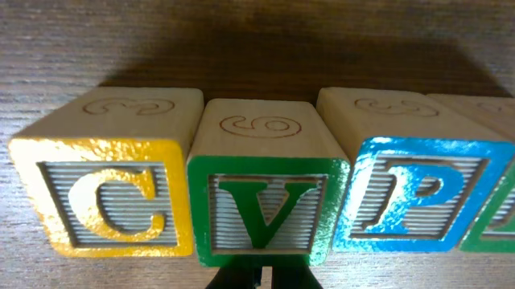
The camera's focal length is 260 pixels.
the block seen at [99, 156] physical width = 30 millimeters
